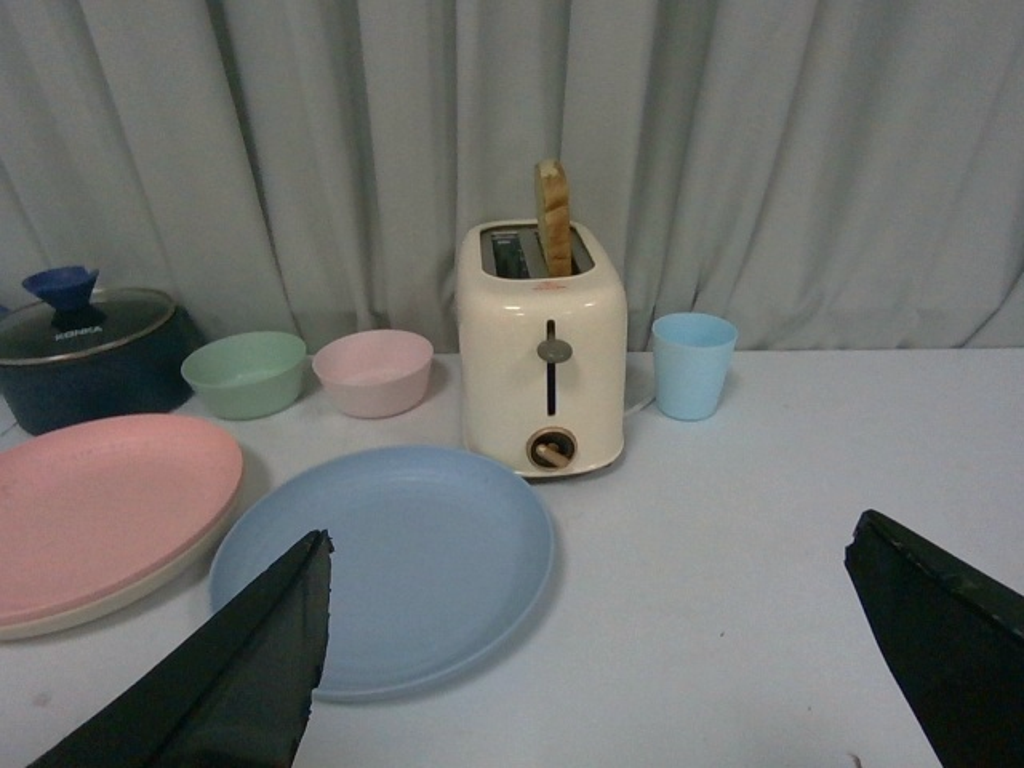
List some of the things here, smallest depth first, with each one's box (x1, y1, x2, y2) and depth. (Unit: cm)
cream toaster: [456, 219, 627, 477]; 44.5 cm
blue plate: [211, 446, 555, 701]; 45.4 cm
pink plate: [0, 414, 243, 640]; 49.5 cm
bread slice: [534, 158, 571, 277]; 50.1 cm
light blue cup: [653, 312, 738, 421]; 55.8 cm
dark blue pot: [0, 290, 203, 435]; 57.6 cm
gray curtain: [0, 0, 1024, 350]; 60.0 cm
green bowl: [181, 331, 307, 419]; 67.5 cm
pink bowl: [312, 330, 434, 418]; 67.9 cm

